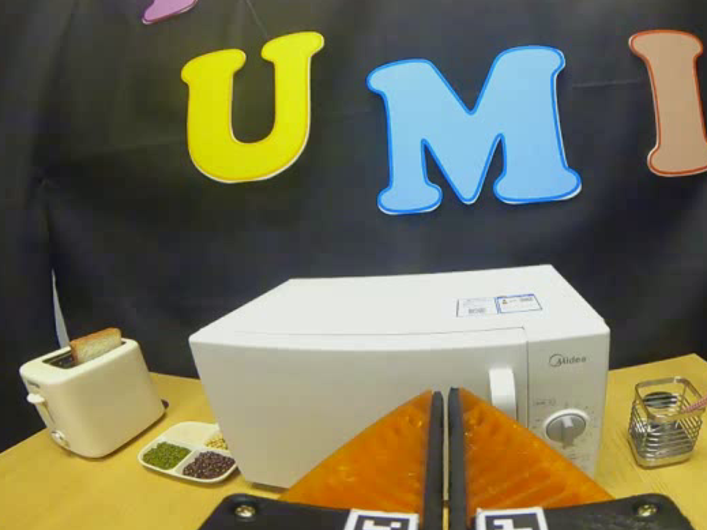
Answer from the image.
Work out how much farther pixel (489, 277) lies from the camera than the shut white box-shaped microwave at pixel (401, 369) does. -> 7.1 in.
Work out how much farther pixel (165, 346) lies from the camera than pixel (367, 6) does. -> 8.4 in.
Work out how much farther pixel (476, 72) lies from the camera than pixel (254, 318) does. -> 7.1 in.
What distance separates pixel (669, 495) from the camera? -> 12.7 in.
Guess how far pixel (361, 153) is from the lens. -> 29.3 in.
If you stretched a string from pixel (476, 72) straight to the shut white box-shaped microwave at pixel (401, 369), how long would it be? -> 22.4 in.
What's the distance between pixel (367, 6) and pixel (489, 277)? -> 23.8 in.
